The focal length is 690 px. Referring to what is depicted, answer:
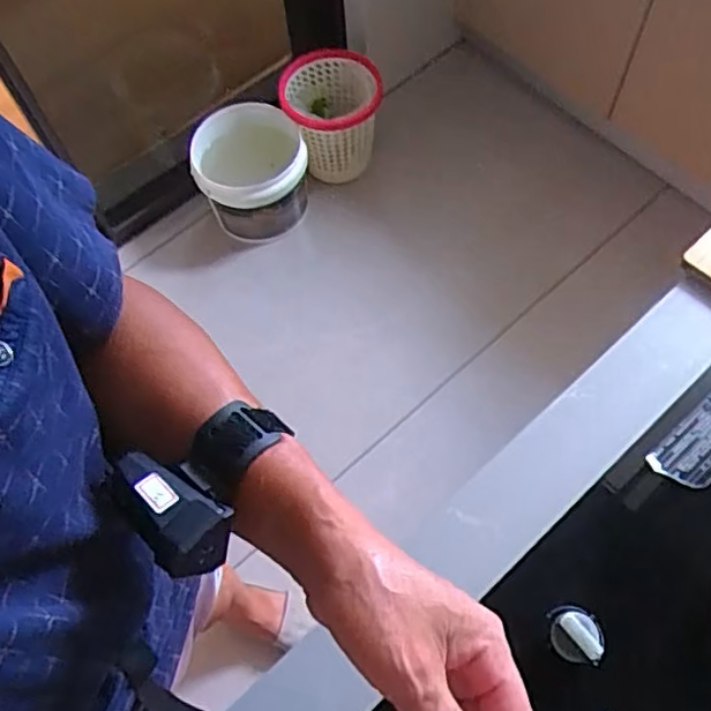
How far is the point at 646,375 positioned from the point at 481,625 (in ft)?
1.492

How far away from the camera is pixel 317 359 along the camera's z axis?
68.39 inches

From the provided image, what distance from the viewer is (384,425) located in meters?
1.582

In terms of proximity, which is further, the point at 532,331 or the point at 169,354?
the point at 532,331

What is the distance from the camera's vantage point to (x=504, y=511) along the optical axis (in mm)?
654

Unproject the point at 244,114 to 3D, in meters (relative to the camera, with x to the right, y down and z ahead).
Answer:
(-0.287, -0.621, 1.792)

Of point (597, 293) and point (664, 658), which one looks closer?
point (664, 658)

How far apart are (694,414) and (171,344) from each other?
1.700ft

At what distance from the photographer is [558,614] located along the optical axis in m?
0.593

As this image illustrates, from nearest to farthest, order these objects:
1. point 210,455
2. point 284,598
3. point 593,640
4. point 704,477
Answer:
point 210,455, point 593,640, point 704,477, point 284,598

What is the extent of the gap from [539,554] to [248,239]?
134.2 centimetres

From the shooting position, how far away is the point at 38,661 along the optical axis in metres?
0.327

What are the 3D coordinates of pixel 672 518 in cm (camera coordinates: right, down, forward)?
(29.6, 15.2, 64.8)

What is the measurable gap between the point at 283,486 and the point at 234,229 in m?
1.544

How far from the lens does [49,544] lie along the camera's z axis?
12.84 inches

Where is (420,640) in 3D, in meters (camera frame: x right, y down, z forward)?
(0.030, 0.129, 0.314)

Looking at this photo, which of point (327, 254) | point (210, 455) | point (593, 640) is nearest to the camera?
point (210, 455)

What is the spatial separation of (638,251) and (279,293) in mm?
874

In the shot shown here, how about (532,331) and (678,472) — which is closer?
(678,472)

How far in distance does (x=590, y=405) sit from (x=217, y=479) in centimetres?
44.8

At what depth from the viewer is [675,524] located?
2.115 ft

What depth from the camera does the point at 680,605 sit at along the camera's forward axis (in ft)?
2.024

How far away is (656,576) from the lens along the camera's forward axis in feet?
2.075
